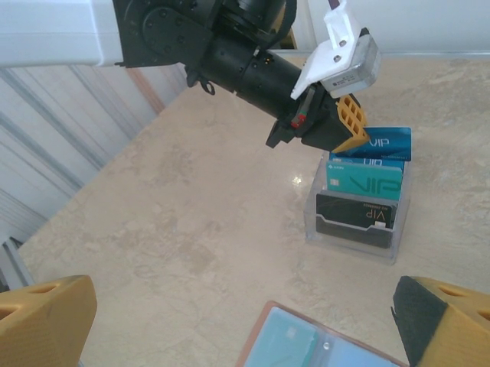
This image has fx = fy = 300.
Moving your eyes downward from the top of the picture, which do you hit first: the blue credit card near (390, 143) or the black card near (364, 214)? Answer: the blue credit card
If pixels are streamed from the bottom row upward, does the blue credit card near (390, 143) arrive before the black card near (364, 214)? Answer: no
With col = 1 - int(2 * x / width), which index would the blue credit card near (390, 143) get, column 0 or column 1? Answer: column 0
